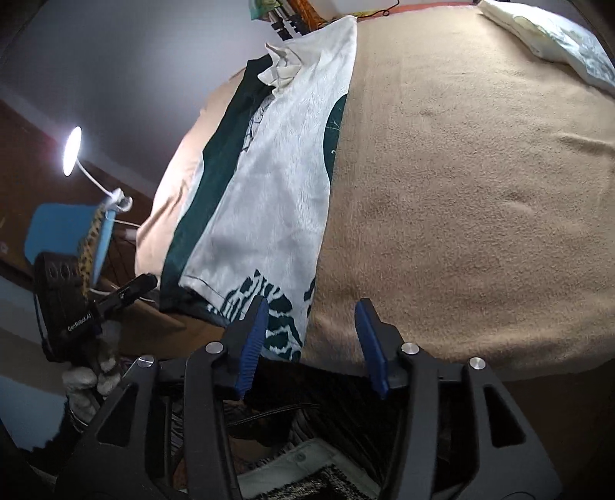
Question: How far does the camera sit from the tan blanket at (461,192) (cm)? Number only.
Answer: 12.7

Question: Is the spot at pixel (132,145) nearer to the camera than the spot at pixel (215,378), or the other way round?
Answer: spot at pixel (215,378)

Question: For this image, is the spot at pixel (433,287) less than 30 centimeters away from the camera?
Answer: yes

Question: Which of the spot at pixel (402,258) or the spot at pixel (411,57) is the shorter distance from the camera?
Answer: spot at pixel (402,258)

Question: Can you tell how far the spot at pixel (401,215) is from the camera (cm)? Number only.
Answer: 14.5

